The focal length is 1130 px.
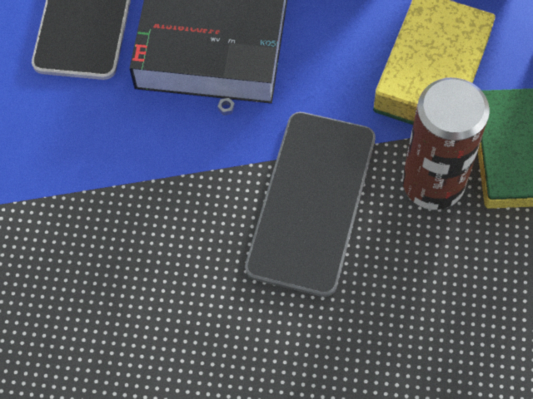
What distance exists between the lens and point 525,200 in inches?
36.63

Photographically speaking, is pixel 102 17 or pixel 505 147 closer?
pixel 505 147

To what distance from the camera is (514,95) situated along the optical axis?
96.1 cm

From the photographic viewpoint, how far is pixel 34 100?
997 millimetres

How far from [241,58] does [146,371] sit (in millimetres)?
278

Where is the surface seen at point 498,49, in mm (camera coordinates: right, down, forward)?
(208, -135, 1009)

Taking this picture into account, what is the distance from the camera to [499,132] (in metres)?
0.95

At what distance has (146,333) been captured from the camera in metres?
0.90

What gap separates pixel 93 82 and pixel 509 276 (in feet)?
1.31

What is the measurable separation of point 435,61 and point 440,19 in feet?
0.14

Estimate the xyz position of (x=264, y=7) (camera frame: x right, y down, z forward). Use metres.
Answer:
(-0.002, -0.169, 0.990)

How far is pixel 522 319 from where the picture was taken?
0.90 meters

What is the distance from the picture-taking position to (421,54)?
96.8 centimetres

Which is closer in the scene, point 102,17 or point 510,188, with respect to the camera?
point 510,188

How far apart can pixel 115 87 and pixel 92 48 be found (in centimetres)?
4.2

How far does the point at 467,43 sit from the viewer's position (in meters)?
0.97

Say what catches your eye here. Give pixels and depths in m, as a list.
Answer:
- nut (226, 102): 0.988 m
- sponge (431, 53): 0.968 m

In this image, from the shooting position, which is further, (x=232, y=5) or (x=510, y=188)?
(x=232, y=5)
